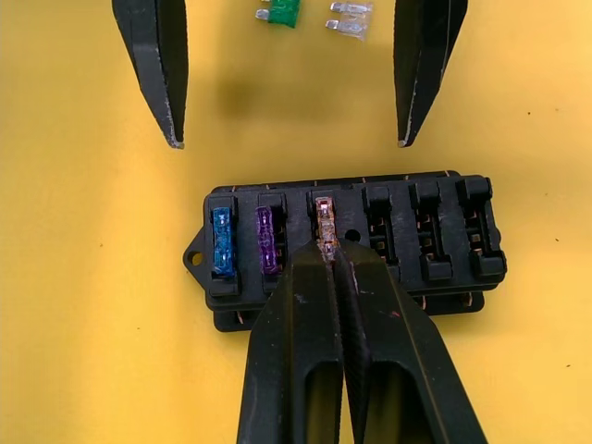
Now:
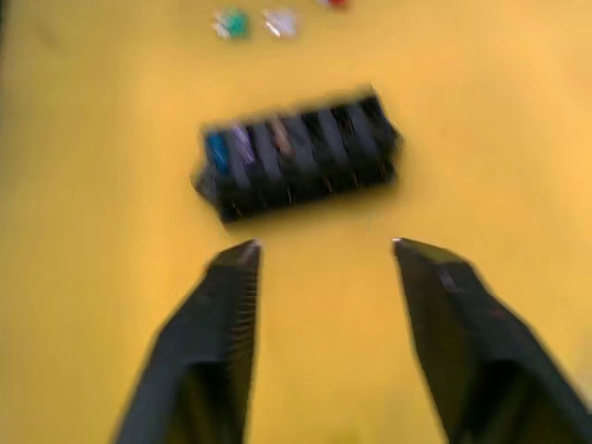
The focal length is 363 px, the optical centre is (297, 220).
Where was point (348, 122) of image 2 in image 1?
[432, 220]
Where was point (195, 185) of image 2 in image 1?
[187, 263]
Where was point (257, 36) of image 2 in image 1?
[311, 30]
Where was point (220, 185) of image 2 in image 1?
[215, 293]
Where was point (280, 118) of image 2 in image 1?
[329, 193]
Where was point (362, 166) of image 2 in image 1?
[439, 294]
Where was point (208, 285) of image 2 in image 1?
on the gripper
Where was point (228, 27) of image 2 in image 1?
[270, 7]
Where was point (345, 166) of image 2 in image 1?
[416, 292]
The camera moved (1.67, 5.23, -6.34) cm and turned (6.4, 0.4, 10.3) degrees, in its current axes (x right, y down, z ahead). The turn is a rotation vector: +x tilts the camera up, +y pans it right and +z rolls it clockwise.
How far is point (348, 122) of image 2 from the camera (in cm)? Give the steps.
In image 1: (432, 220)
Lens distortion: small
Without the rotation = (432, 220) rotated by (-6.4, -0.4, -10.3) degrees = (431, 236)
Shift in y = 236 - 122 = 114 px
Pixels from centre = 236 - 220 = 16 px
Depth = (focal length * move down - pixels from centre * move ahead) / shift = (363 * 5.23 - 16 * (-6.34)) / 114 = (1898.49 - (-101.44)) / 114 = 1999.93 / 114 = 17.5 cm
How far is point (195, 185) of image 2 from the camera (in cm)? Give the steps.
In image 1: (187, 263)
Lens distortion: small
Without the rotation = (187, 263) rotated by (-6.4, -0.4, -10.3) degrees = (195, 325)
Shift in y = 325 - 185 = 140 px
Pixels from centre = 325 - 220 = 105 px
Depth = (focal length * move down - pixels from centre * move ahead) / shift = (363 * 5.23 - 105 * (-6.34)) / 140 = (1898.49 - (-665.7)) / 140 = 2564.19 / 140 = 18.3 cm
